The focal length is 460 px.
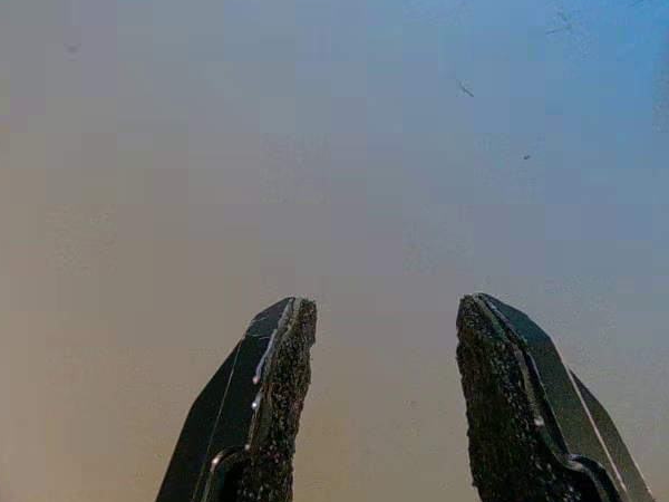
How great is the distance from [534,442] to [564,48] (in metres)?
0.229

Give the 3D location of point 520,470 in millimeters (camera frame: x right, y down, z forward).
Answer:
(30, 35, 72)

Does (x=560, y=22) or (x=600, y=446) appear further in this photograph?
(x=560, y=22)

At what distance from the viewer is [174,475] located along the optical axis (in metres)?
0.064

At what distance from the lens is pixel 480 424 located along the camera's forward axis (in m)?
0.091

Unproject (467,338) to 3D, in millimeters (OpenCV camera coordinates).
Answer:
(30, 20, 101)

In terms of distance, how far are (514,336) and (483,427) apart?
0.068 ft

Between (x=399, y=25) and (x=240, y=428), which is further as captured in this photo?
(x=399, y=25)

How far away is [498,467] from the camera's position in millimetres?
80

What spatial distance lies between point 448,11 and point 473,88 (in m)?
0.040

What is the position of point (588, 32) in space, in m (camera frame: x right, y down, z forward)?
(0.128, -0.110, 0.230)

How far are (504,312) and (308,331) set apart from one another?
4.4 cm

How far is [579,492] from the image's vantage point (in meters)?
0.062

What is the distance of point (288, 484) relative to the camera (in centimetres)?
9.3

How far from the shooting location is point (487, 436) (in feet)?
0.283

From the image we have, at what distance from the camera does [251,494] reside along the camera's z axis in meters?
0.069

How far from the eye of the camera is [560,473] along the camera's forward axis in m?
0.063

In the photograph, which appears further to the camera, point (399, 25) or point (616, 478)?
point (399, 25)

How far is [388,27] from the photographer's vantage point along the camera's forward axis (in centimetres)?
23.7

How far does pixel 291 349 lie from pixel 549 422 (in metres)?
0.048

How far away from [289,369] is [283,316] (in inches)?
0.45
